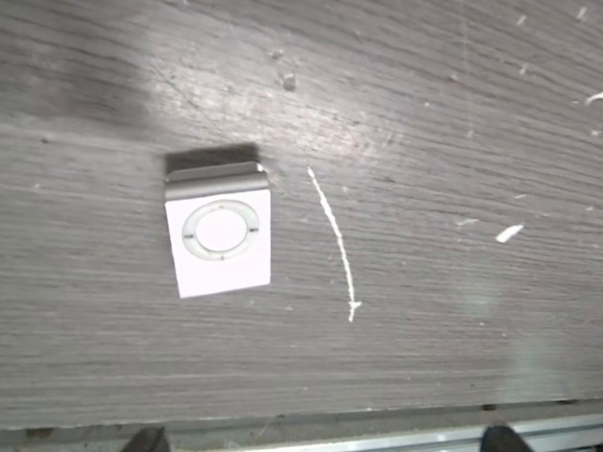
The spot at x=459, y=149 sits 15.8 cm from the camera.
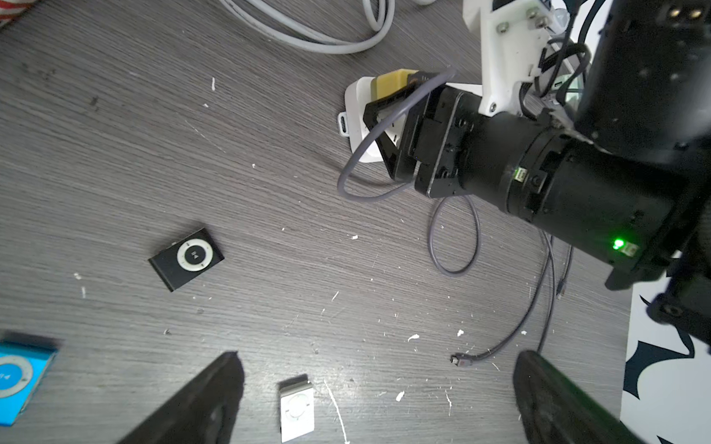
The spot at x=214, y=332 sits 23.8 cm from the camera.
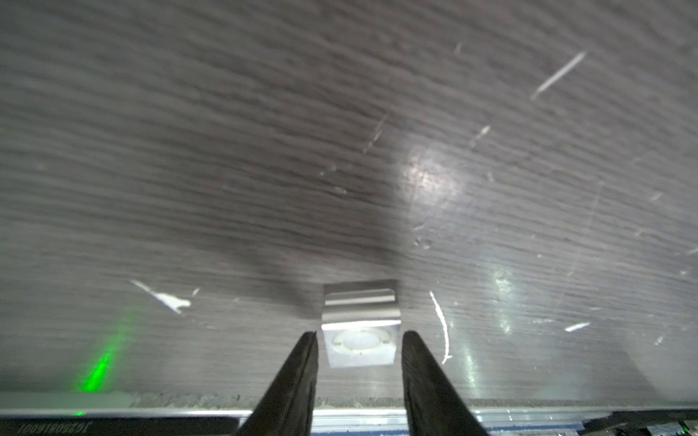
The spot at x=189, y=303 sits 8.4 cm from the camera.
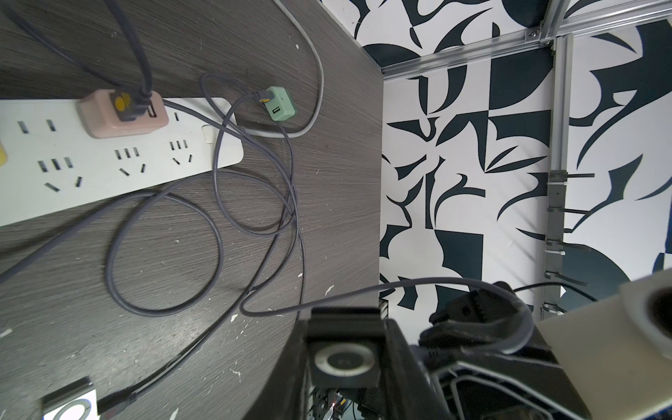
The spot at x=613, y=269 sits 54.0 cm from the camera.
